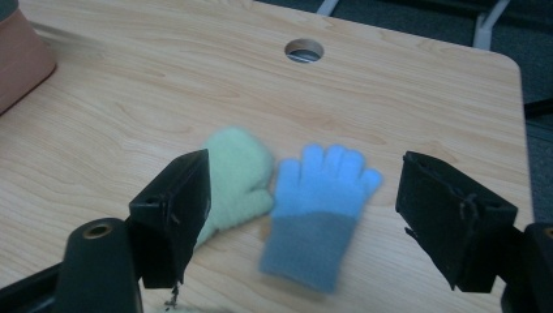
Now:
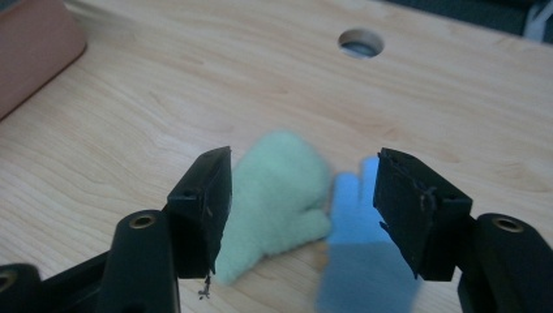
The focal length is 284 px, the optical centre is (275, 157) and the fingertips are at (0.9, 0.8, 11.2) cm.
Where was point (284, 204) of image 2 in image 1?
[232, 186]
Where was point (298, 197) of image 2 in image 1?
[243, 180]
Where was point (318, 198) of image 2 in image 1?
[261, 179]
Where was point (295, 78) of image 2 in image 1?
[246, 84]
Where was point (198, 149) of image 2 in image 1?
[160, 148]
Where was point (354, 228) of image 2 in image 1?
[293, 203]
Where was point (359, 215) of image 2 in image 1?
[298, 192]
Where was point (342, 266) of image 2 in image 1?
[281, 233]
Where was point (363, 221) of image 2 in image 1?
[302, 196]
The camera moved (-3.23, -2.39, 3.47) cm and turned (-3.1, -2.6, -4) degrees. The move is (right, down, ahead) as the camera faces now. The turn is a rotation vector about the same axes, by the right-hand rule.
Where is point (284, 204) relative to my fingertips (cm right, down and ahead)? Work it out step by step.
In image 1: (232, 186)
Lens distortion: small
Corrected for the turn = (232, 186) rotated by (3.1, 2.6, 4) degrees = (244, 168)
Parallax in x = 244 - 284 = -40 px
Pixels from centre = 244 - 275 = -31 px
Depth = (focal length * move right - pixels from centre * move ahead) / parallax = (284 * (-3.23) - (-31) * 3.47) / (-40) = (-917.32 - (-107.57)) / (-40) = -809.75 / (-40) = 20.2 cm
Right of the camera = (x - centre x) * depth / focal length = (284 - 275) * 20.2 / 284 = 0.6 cm
Down from the camera = (y - centre y) * depth / focal length = (204 - 157) * 20.2 / 284 = 3.3 cm
Offset = (right, down, depth) - fingertips = (0.6, 3.3, 20.2) - (0.9, 0.8, 11.2) = (-0.3, 2.5, 9.0) cm
If I closed now, would that point be between the fingertips? no
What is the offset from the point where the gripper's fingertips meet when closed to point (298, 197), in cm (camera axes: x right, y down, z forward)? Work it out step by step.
In image 1: (243, 180)
Lens distortion: small
Corrected for the turn = (243, 180) rotated by (3.1, 2.6, 4) degrees = (255, 163)
Parallax in x = 255 - 298 = -43 px
Pixels from centre = 255 - 275 = -20 px
Depth = (focal length * move right - pixels from centre * move ahead) / parallax = (284 * (-3.23) - (-20) * 3.47) / (-43) = (-917.32 - (-69.4)) / (-43) = -847.92 / (-43) = 19.7 cm
Right of the camera = (x - centre x) * depth / focal length = (298 - 275) * 19.7 / 284 = 1.6 cm
Down from the camera = (y - centre y) * depth / focal length = (197 - 157) * 19.7 / 284 = 2.8 cm
Offset = (right, down, depth) - fingertips = (1.6, 2.8, 19.7) - (0.9, 0.8, 11.2) = (0.7, 2.0, 8.5) cm
If I closed now, would that point be between the fingertips? no
